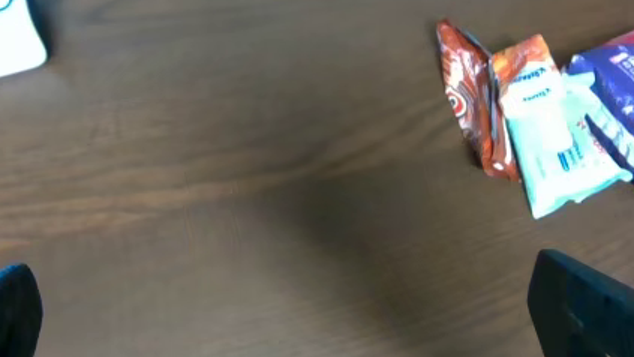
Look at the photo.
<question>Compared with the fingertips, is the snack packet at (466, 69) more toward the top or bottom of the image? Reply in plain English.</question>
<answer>The snack packet at (466, 69) is nearer the top of the image than the fingertips.</answer>
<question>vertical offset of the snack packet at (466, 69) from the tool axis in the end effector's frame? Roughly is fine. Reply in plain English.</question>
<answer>Shift 0.07 metres down.</answer>
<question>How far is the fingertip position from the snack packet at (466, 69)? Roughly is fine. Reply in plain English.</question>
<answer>Something like 0.43 metres.</answer>
